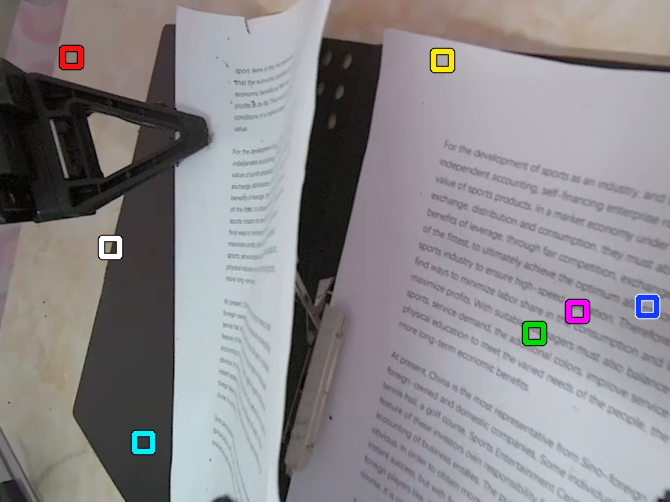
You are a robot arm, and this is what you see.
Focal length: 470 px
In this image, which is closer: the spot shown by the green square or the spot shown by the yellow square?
the spot shown by the green square
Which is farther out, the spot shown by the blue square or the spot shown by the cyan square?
the spot shown by the cyan square
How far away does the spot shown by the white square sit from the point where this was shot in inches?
~17.2 inches
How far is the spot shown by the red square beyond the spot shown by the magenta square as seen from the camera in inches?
~16.0 inches
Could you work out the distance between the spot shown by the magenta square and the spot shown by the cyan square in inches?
~12.3 inches
